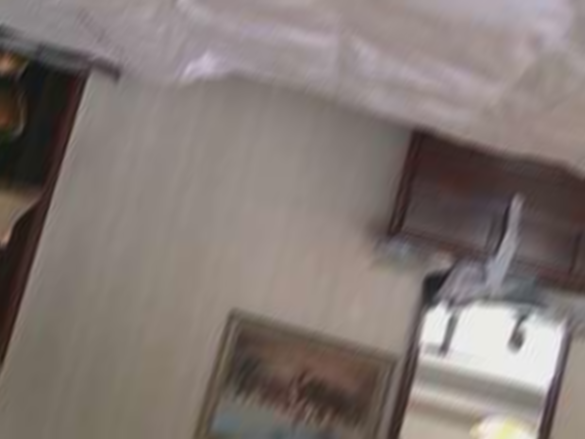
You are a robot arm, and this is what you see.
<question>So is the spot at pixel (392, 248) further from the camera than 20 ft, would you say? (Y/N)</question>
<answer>N</answer>
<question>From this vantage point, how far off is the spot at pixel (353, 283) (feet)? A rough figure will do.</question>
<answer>13</answer>
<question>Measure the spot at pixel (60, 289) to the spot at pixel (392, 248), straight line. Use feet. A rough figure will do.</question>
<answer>5</answer>
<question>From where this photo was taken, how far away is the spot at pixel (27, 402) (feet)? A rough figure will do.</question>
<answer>13</answer>
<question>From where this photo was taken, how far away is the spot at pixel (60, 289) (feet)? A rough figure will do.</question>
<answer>13</answer>
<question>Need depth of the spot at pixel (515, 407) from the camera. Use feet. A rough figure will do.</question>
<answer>12</answer>
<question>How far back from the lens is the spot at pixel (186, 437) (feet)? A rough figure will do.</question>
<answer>13</answer>
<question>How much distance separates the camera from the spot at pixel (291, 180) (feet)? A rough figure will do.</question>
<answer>13</answer>
